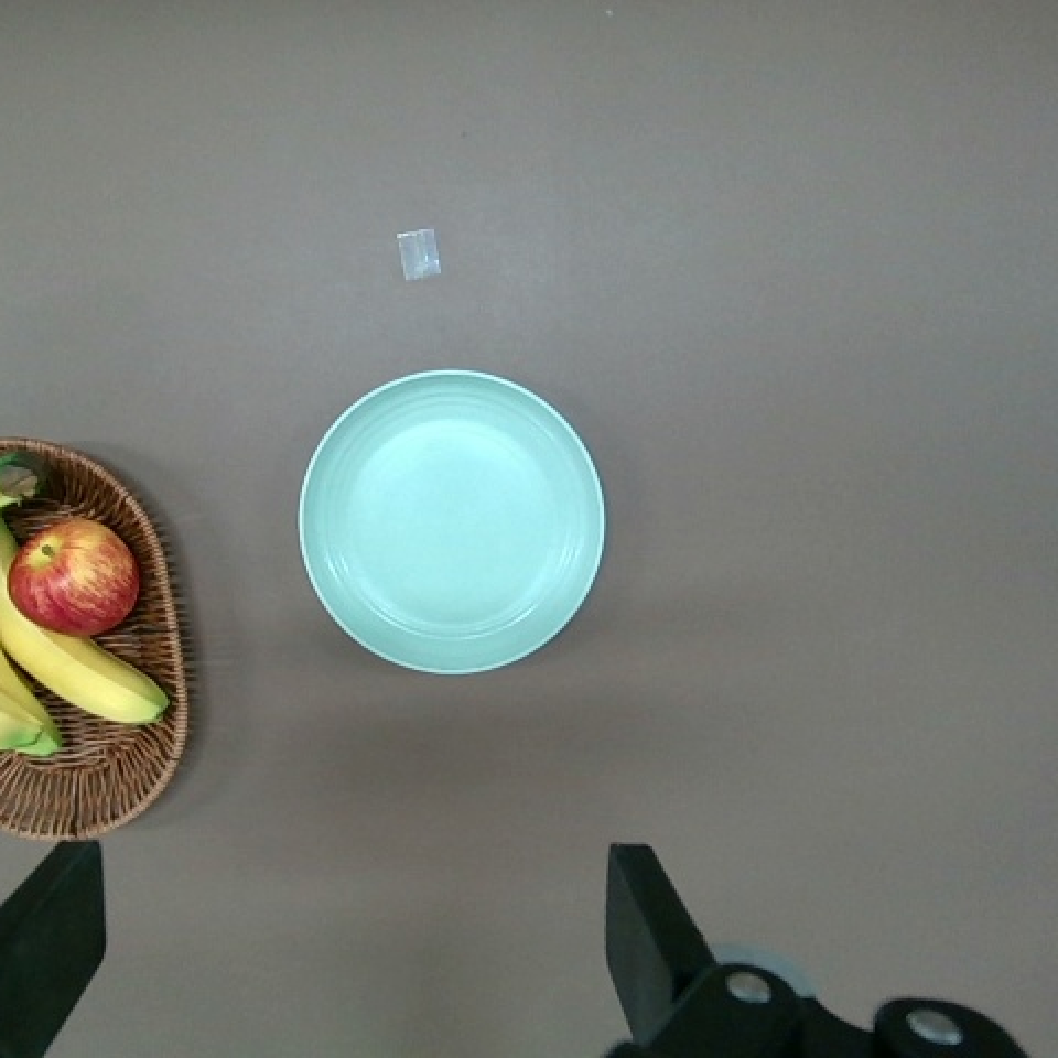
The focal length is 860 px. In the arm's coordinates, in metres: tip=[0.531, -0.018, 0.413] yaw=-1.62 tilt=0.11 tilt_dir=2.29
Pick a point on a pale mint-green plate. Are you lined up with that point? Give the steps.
Pale mint-green plate: at (452, 512)
Going straight down, the gripper lands at: (445, 531)
Offset right in the picture ~ 0.005 m
Offset up in the picture ~ 0.012 m
Picture right, in the arm's axes = (cos(yaw), sin(yaw)) = (cos(-1.62), sin(-1.62)) = (-0.049, -0.999)
Picture up, in the arm's axes = (-sin(yaw), cos(yaw)) = (0.999, -0.049)
Move = offset right * picture right + offset up * picture up = 0.005 * (-0.049, -0.999) + 0.012 * (0.999, -0.049) = (0.012, -0.006) m
New position = tip + move = (0.531, -0.018) + (0.012, -0.006) = (0.543, -0.024) m
Distance to move = sqrt(0.012**2 + (-0.006)**2) = 0.013 m
Lined up (within 0.02 m)? 0.013 < 0.02, so yes
